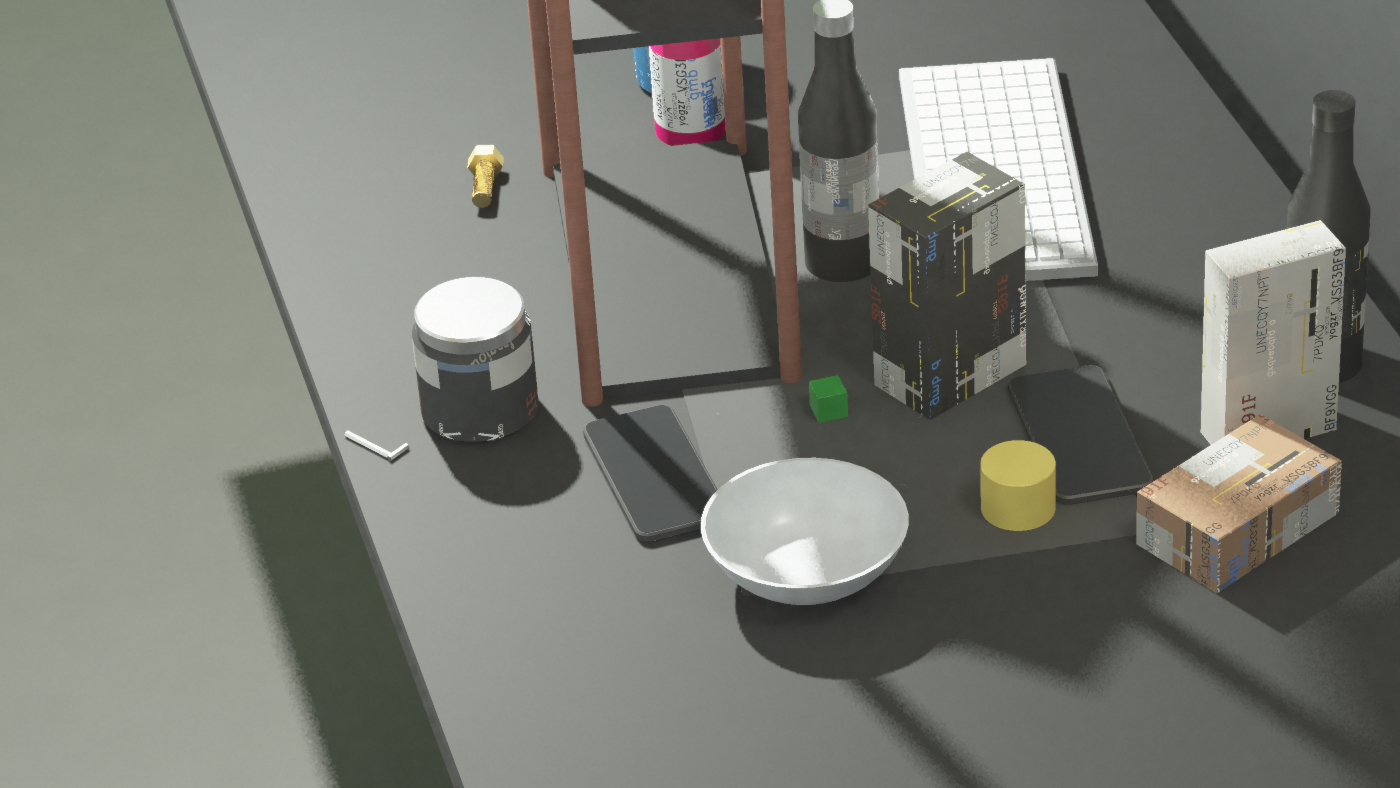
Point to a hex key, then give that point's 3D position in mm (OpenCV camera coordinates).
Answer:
[377, 448], at (-239, 40, 2963)

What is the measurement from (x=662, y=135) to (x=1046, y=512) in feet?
1.94

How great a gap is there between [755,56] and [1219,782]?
3.184 feet

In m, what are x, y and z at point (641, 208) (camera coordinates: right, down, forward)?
(-0.047, -0.148, 3.183)

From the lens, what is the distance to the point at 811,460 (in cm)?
285.7

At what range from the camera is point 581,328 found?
2954 millimetres

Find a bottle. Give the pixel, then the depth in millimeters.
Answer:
[837,152], 3035 millimeters

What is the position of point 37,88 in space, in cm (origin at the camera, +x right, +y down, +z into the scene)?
(-78.0, -36.0, 470.5)

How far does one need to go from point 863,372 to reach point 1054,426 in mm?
163

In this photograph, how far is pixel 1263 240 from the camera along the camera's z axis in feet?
9.31

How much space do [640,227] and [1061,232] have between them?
332 millimetres

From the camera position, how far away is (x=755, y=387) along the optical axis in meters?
3.00

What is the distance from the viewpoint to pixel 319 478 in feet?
13.37

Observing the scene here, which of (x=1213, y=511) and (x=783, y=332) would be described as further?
(x=783, y=332)

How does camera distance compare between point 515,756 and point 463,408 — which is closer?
point 515,756

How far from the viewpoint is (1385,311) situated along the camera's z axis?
3366mm

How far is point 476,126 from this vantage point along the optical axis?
10.879ft

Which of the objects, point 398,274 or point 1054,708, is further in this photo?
point 398,274

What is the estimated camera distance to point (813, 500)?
2.86 metres
